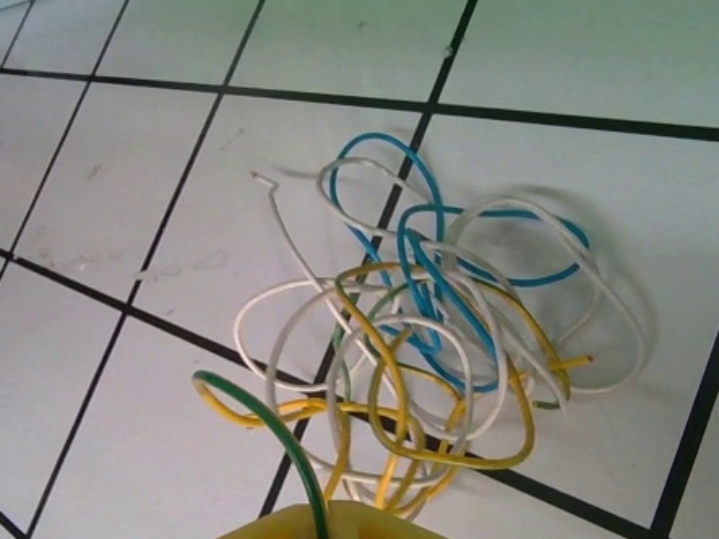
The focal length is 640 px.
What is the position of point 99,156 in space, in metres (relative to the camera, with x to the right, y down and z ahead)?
(-0.123, -0.054, 0.298)

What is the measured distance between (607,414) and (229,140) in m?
0.173

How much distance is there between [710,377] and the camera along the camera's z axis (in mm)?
152

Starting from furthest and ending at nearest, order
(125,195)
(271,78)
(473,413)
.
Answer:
(125,195) → (271,78) → (473,413)

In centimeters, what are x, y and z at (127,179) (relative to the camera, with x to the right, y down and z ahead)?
(-10.4, -4.0, 28.2)

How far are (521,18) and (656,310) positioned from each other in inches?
4.09

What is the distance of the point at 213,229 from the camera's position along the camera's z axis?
0.245 metres

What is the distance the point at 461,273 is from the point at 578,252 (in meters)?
0.033

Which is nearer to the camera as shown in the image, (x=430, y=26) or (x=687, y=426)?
(x=687, y=426)

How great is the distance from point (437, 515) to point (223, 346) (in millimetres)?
96

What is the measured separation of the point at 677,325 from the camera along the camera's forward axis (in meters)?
0.159

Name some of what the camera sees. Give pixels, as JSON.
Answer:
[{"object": "green cable", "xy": [278, 427]}]

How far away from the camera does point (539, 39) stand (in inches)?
8.07

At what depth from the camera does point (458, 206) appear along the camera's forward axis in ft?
0.650

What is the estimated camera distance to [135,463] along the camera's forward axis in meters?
0.224

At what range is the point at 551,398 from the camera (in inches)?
6.53

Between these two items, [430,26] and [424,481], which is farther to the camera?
[430,26]

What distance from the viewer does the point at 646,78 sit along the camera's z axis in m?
0.185
